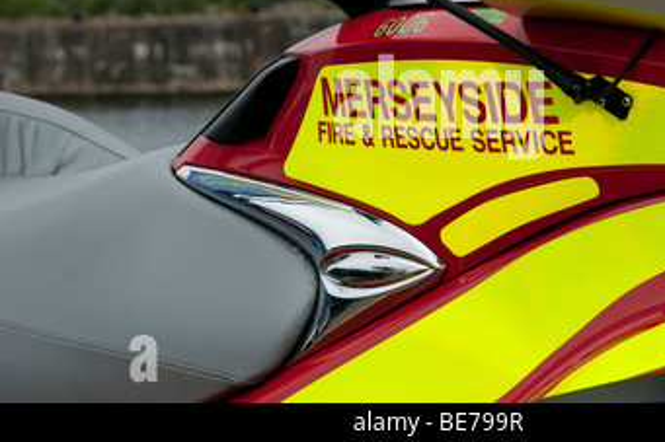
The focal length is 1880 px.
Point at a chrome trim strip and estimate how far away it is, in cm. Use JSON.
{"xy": [328, 244], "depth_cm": 201.6}
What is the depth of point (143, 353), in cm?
209.4
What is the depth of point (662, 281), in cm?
176.8
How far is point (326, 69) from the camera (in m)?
2.065
